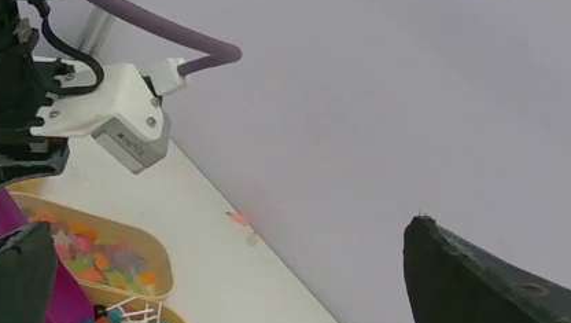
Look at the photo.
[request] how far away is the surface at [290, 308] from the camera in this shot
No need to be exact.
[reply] ~75 centimetres.
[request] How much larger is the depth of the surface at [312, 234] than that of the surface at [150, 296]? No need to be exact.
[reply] ~21 centimetres.
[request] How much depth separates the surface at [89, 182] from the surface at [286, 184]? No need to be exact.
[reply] ~11 centimetres.
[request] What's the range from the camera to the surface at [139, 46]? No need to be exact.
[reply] ~97 centimetres.
